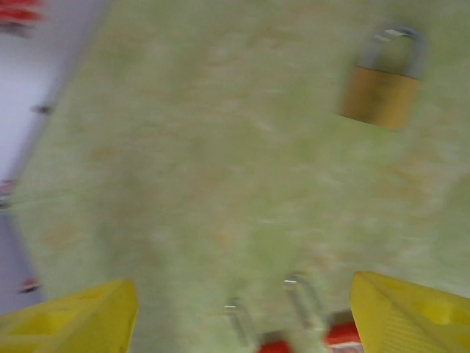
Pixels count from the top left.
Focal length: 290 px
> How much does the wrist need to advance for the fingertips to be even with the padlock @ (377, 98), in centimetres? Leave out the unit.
15.0
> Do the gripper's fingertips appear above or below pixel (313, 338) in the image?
above
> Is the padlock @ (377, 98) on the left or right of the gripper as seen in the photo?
right
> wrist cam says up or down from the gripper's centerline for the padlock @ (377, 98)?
up
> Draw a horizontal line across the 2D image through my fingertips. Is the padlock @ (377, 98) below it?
no
